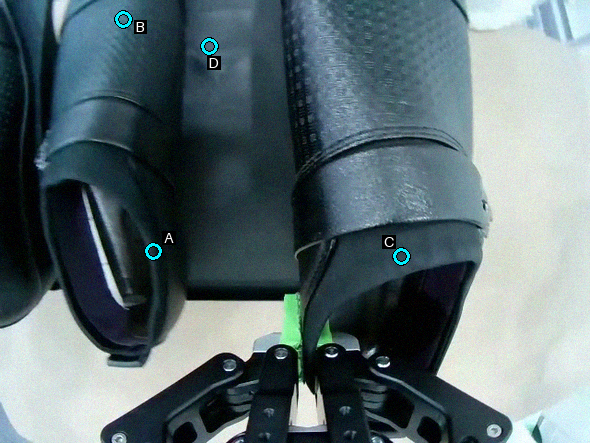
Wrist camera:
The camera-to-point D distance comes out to 7.4 inches.
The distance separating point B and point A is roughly 4.8 inches.
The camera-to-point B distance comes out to 5.3 inches.
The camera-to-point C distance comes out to 3.5 inches.
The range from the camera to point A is 5.7 inches.
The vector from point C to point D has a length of 7.0 inches.
